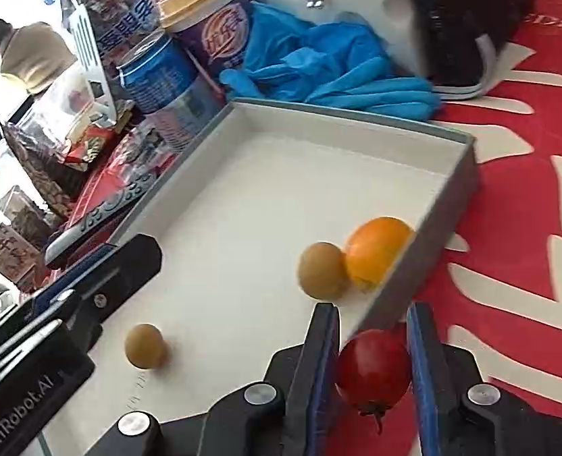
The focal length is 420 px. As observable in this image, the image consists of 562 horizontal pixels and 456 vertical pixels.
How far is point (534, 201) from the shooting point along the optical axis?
183mm

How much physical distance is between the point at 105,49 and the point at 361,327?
487 mm

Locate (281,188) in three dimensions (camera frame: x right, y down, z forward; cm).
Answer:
(0.0, -2.7, 28.4)

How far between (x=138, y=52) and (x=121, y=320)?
0.722 feet

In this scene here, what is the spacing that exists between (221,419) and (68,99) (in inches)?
24.21

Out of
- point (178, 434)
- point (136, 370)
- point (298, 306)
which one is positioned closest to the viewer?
point (178, 434)

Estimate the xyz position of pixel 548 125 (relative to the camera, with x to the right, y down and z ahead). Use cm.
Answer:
(15.8, -6.2, 20.7)

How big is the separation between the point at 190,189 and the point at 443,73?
0.209 metres

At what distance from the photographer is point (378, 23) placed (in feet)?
0.855

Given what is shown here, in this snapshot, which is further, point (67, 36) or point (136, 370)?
point (67, 36)

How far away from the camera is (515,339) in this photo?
15.1 cm

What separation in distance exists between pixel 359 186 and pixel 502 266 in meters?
0.102

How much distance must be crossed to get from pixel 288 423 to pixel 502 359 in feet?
0.387

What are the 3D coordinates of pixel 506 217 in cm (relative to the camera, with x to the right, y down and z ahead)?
(11.3, -0.5, 18.8)

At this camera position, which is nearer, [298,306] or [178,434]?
[178,434]

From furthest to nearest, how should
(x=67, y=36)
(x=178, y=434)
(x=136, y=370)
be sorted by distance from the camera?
(x=67, y=36) > (x=136, y=370) > (x=178, y=434)

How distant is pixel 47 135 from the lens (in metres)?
0.553

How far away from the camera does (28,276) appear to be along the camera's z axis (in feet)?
1.924

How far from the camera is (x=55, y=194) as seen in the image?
0.519 metres

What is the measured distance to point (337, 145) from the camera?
0.276 metres

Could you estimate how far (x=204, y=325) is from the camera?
0.799 ft

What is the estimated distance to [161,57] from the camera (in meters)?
0.318
